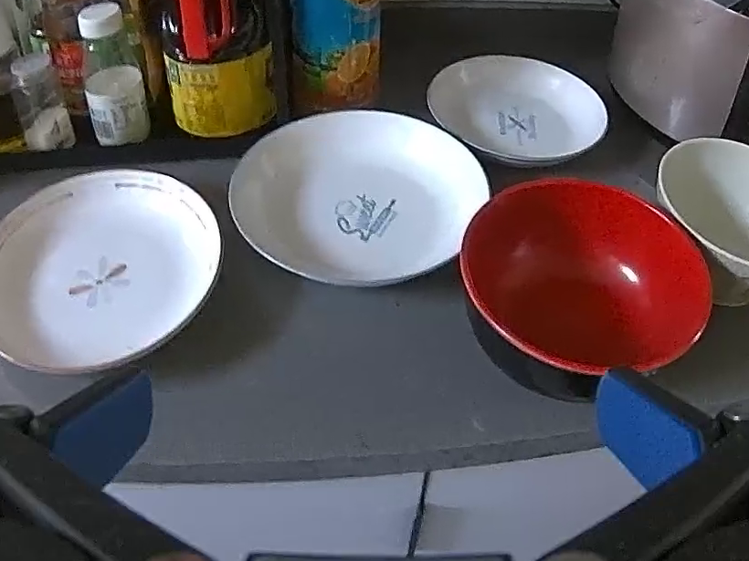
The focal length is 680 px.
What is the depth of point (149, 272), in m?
0.51
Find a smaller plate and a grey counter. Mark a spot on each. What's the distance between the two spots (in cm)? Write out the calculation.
Smaller plate: pixel (516, 109), depth ≈ 69.0 cm
Grey counter: pixel (295, 387), depth ≈ 44.9 cm
Offset across the image ≈ 30.1 cm
Depth offset = 69.0 − 44.9 = 24.1 cm
Straight-line distance = √(offset across the image² + depth offset²) = √(30.1² + 24.1²) = 38.6 cm
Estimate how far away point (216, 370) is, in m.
0.46
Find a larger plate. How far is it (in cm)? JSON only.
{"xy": [359, 197], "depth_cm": 58.2}
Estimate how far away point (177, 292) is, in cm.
49.0
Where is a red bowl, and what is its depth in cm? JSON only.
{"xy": [585, 284], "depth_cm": 49.2}
